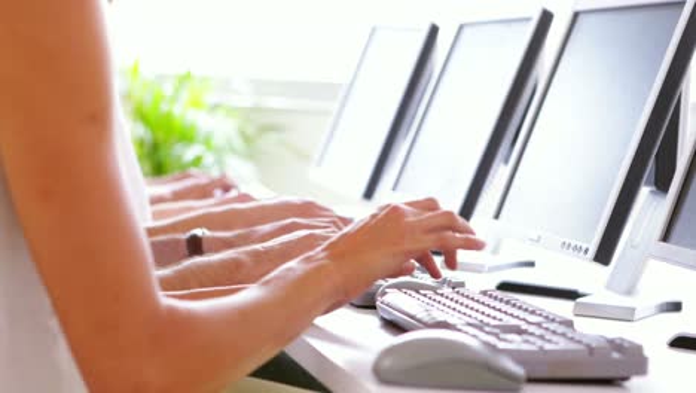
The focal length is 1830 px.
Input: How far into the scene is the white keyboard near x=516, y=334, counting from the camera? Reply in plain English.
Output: The depth is 1.99 metres.
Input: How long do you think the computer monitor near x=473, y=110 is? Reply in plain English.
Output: Estimated 0.36 metres.
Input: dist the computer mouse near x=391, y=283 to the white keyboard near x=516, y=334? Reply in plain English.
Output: It's about 0.34 metres.
